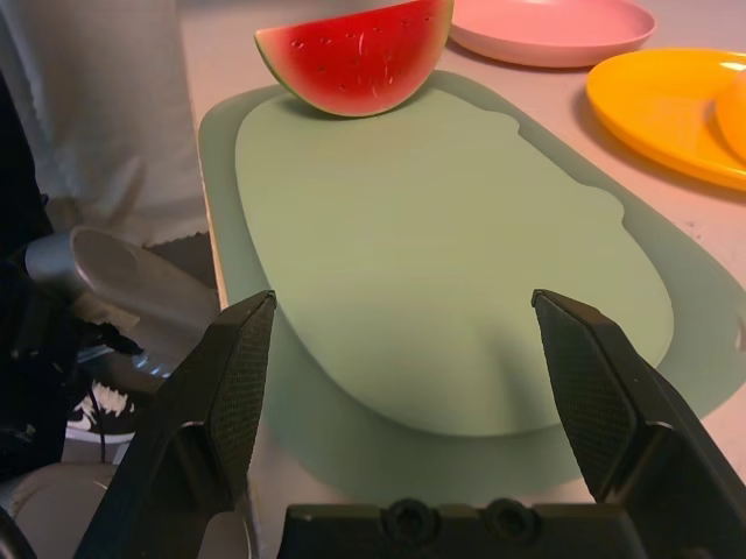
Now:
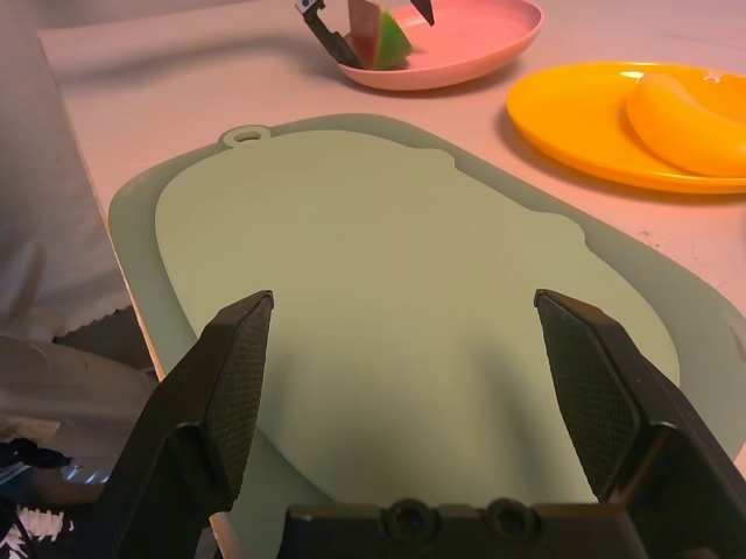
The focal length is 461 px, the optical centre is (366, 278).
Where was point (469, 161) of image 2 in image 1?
[533, 130]
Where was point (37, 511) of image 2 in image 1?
[108, 388]
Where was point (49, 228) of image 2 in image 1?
[153, 147]
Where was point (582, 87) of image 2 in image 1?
[675, 74]
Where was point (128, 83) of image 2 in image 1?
[239, 17]
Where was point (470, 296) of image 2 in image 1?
[495, 247]
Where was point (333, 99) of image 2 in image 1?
hidden
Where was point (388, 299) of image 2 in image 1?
[421, 236]
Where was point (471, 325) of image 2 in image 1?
[489, 271]
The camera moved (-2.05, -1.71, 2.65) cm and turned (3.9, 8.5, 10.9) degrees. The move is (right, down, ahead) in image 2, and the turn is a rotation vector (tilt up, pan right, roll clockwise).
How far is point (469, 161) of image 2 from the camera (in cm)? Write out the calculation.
Match in image 1: (533, 130)
Lens distortion: small
Corrected for the turn = (533, 130) rotated by (-3.9, -8.5, -10.9) degrees = (431, 148)
Shift in x = 431 − 469 = -38 px
Pixels from centre = 431 − 366 = 65 px
Depth = (focal length × move right − pixels from centre × move ahead) / shift = (461 × (-2.05) − 65 × 2.65) / (-38) = (-945.05 − 172.25) / (-38) = -1117.3 / (-38) = 29.4 cm
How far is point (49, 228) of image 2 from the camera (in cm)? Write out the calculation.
Match in image 1: (153, 147)
Lens distortion: small
Corrected for the turn = (153, 147) rotated by (-3.9, -8.5, -10.9) degrees = (47, 222)
Shift in y = 222 − 228 = -6 px, too small to triangulate
Depth by eye ≈ 104.6 cm
